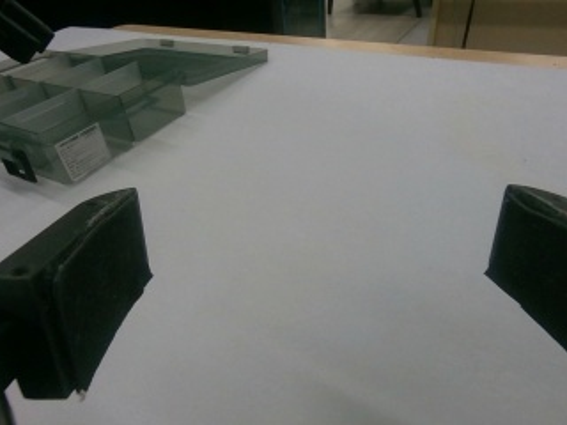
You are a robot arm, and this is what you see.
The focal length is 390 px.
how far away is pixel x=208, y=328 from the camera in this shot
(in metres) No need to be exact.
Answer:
0.17 m
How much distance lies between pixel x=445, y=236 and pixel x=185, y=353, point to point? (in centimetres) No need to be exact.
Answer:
14 cm
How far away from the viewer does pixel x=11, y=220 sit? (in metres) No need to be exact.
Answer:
0.24 m
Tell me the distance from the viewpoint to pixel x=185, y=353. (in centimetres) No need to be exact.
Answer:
16 cm
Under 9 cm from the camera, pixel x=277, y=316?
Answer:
no
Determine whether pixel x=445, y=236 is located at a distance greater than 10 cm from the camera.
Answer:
yes
